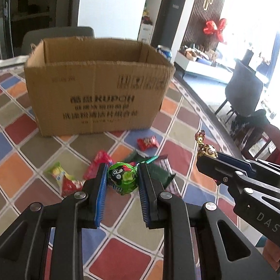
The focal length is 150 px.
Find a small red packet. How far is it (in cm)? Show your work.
Pixel: (147, 143)
Edges: (137, 145), (157, 141)
Apparent size = √((157 − 137)² + (145 − 141)²) = 20 px
True size ≈ 4.0 cm
Depth = focal length × true size / apparent size = 150 × 4.0 / 20 = 30.0 cm
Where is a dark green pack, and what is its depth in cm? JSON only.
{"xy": [158, 173], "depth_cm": 23.3}
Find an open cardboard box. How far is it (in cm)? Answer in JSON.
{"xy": [97, 95], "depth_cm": 22.1}
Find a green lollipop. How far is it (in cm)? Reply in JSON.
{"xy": [123, 177], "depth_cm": 10.9}
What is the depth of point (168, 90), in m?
0.462
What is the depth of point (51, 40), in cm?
24.6
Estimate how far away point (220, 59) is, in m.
2.365
